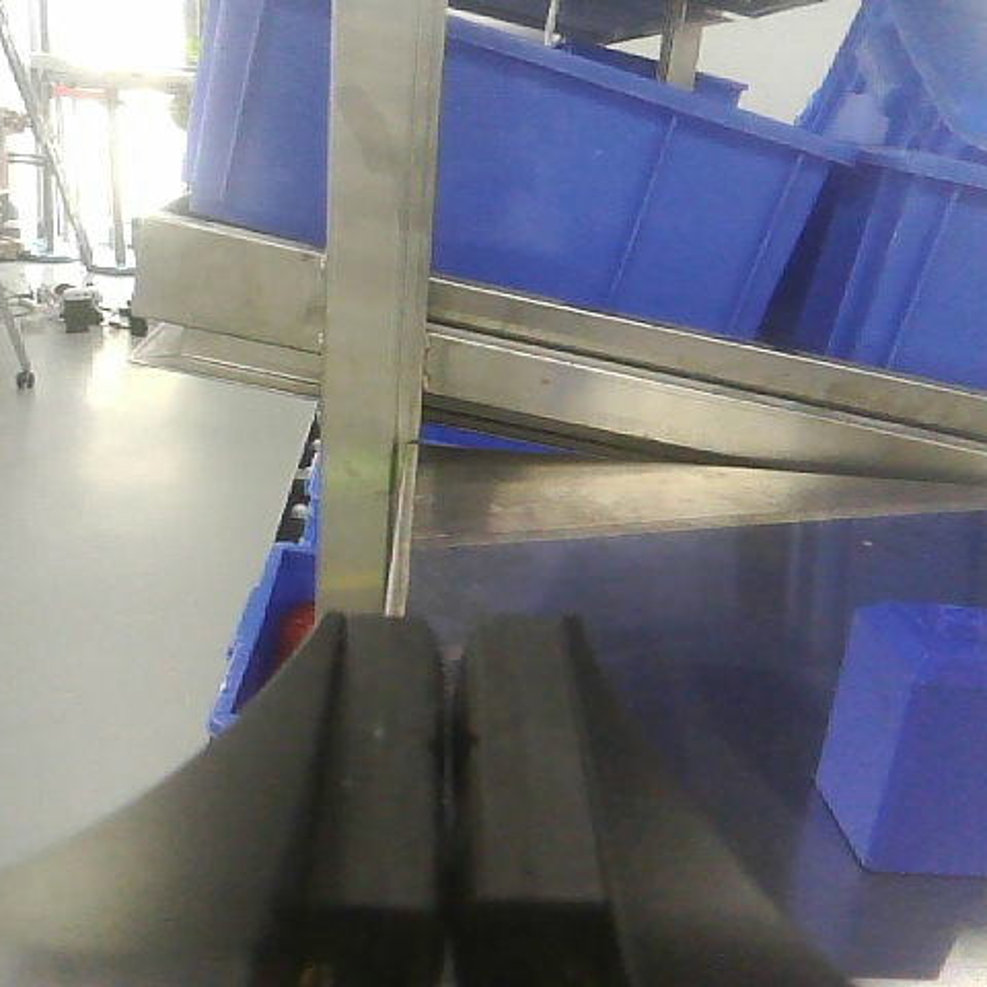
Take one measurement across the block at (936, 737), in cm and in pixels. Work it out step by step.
Real size ≈ 8.3 cm
Edges: (905, 872), (967, 608)
Size in pixels = √((967 - 905)² + (872 - 608)²) = 271 px
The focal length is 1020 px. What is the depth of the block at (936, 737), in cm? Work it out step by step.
Distance from the camera = focal length × real size / size in pixels = 1020 × 8.3 / 271 = 31.2 cm
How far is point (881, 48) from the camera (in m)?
0.806
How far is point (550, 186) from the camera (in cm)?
71.1
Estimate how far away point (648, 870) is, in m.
0.073
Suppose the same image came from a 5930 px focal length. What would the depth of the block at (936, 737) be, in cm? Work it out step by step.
Distance from the camera = focal length × real size / size in pixels = 5930 × 8.3 / 271 = 181.6 cm
